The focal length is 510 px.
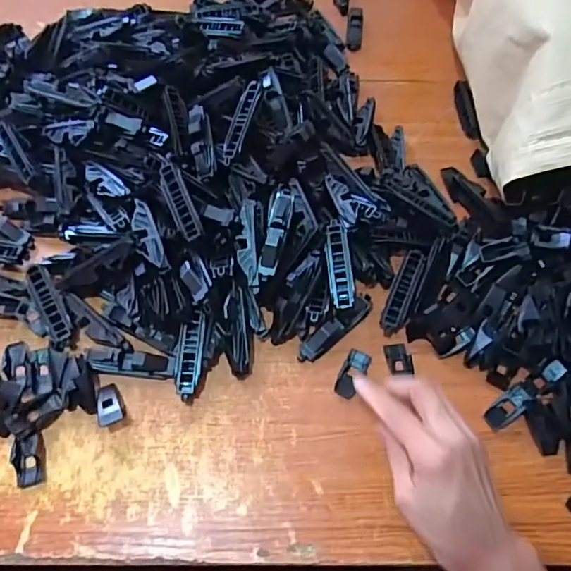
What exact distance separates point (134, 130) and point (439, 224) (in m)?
0.29

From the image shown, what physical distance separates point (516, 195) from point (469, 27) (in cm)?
21.1

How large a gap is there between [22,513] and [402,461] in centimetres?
27.0

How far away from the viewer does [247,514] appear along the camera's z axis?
0.36 meters

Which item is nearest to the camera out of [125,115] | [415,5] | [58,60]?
[125,115]

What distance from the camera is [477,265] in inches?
17.66

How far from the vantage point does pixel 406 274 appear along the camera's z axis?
445 mm

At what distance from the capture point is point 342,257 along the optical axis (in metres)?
0.43

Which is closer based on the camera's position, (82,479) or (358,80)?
(82,479)

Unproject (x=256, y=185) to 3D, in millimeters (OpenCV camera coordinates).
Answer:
(-27, -91, 462)

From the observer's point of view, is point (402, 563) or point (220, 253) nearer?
point (402, 563)

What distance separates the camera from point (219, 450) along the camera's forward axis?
1.264 feet

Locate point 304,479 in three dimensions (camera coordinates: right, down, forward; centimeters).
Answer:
(1.4, 14.5, 37.7)

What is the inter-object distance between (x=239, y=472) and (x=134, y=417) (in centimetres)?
9.3

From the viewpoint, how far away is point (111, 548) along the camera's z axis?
0.35 metres

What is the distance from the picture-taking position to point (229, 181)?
1.526 feet

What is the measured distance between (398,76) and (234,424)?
450 millimetres

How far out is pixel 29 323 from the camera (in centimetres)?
42.8

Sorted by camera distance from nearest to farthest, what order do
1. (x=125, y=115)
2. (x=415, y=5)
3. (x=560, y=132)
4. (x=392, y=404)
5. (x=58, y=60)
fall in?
(x=392, y=404), (x=560, y=132), (x=125, y=115), (x=58, y=60), (x=415, y=5)

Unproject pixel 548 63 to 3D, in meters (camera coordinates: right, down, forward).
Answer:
(0.214, -0.181, 0.412)

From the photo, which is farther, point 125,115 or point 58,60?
point 58,60

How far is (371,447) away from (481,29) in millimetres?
416

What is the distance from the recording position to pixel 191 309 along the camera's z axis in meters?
0.41
